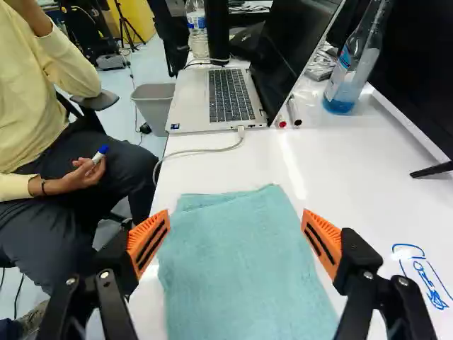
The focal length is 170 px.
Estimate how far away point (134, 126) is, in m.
1.66
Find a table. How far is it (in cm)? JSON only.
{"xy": [339, 166], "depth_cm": 31.0}
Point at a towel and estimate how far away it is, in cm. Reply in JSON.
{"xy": [238, 273], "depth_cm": 19.3}
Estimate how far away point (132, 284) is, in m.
0.12
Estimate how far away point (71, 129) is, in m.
0.59
